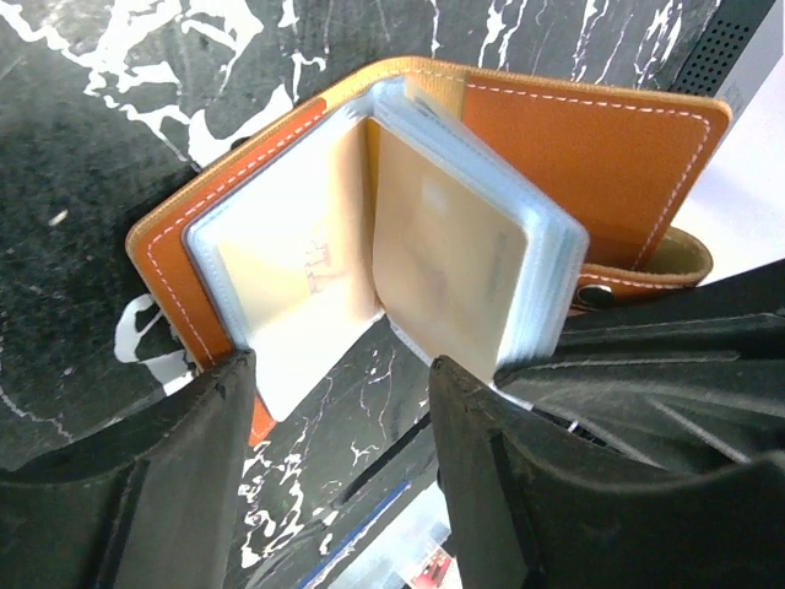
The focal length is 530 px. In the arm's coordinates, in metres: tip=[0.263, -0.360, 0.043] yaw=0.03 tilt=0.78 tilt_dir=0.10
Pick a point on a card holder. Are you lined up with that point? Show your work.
Card holder: pixel (611, 146)
Where the gripper would land if it went straight down: (299, 329)
Error right in the picture ≈ 0.071 m
Error up in the picture ≈ 0.050 m
Picture right, in the arm's axes = (cos(yaw), sin(yaw)) = (cos(0.03), sin(0.03)) = (1.000, 0.030)
Picture up, in the arm's axes = (-sin(yaw), cos(yaw)) = (-0.030, 1.000)
Move = error right * picture right + error up * picture up = 0.071 * (1.000, 0.030) + 0.050 * (-0.030, 1.000) = (0.069, 0.052) m
New position = tip + move = (0.263, -0.360) + (0.069, 0.052) = (0.332, -0.308) m
Distance to move = sqrt(0.069^2 + 0.052^2) = 0.086 m
Lined up (within 0.02 m)? 0.086 >= 0.02, so no
